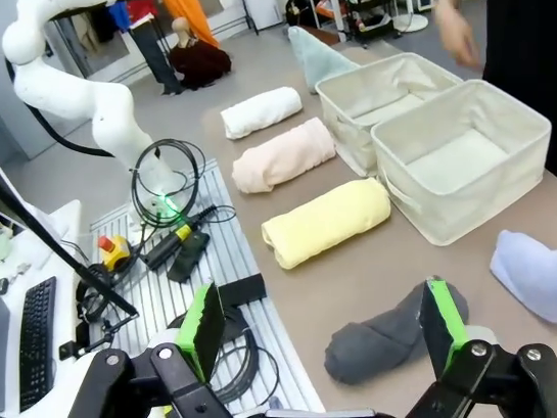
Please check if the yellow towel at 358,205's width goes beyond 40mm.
Yes

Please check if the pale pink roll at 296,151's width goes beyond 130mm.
No

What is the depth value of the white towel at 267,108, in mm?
964mm

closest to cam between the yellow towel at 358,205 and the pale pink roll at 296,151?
The yellow towel

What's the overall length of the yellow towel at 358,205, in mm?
222mm

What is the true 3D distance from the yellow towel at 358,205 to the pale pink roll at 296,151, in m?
0.216m

